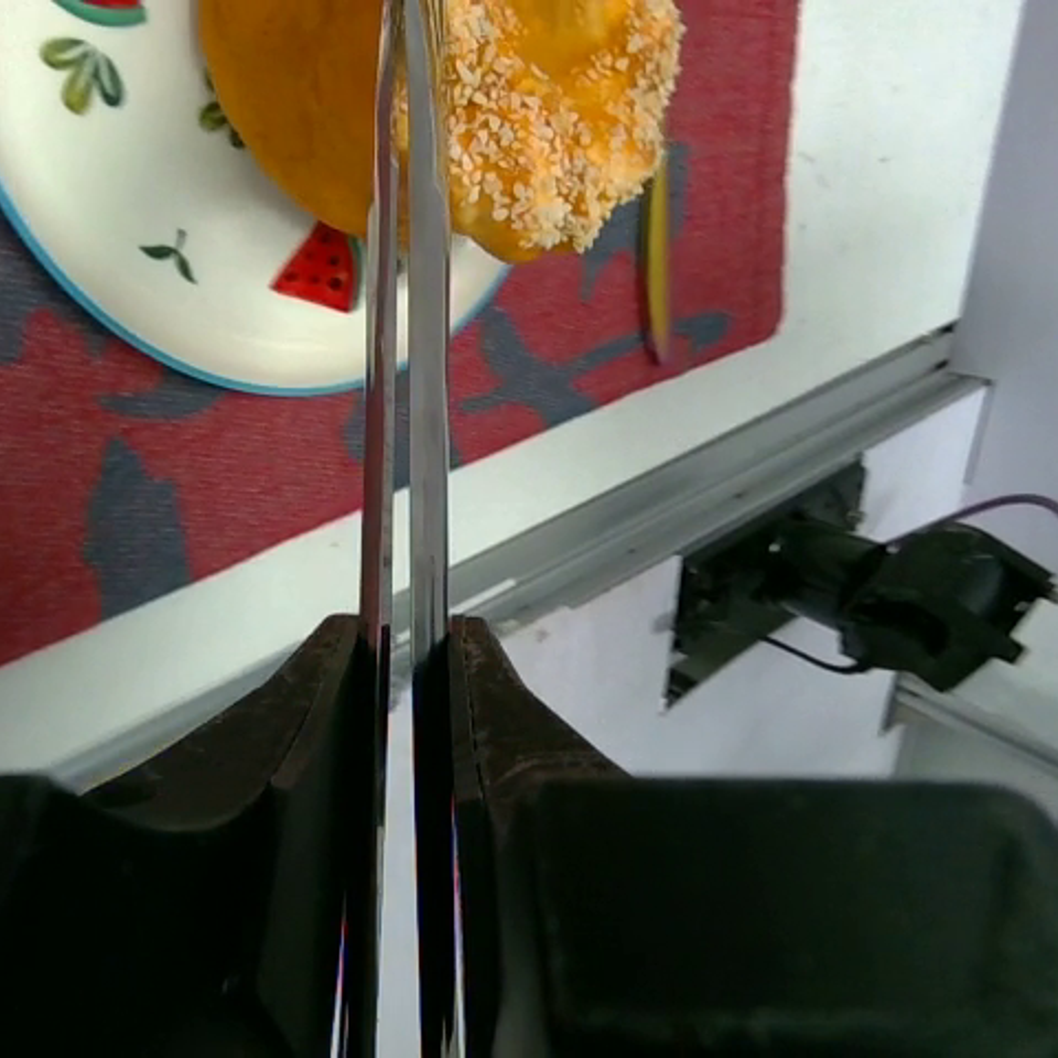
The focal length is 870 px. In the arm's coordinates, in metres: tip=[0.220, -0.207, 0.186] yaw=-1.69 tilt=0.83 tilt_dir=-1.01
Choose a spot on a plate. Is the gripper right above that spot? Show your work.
Plate: pixel (104, 144)
Where the gripper would land: (79, 434)
Gap right in the picture ≈ 0.016 m
Gap up in the picture ≈ 0.082 m
Picture right, in the arm's axes = (cos(yaw), sin(yaw)) = (cos(-1.69), sin(-1.69)) = (-0.119, -0.993)
Picture up, in the arm's axes = (-sin(yaw), cos(yaw)) = (0.993, -0.119)
Move = gap right * picture right + gap up * picture up = 0.016 * (-0.119, -0.993) + 0.082 * (0.993, -0.119) = (0.080, -0.026) m
New position = tip + move = (0.220, -0.207) + (0.080, -0.026) = (0.300, -0.233) m
Distance to move = sqrt(0.080^2 + (-0.026)^2) = 0.084 m
Lined up (within 0.02 m)? 0.084 >= 0.02, so no
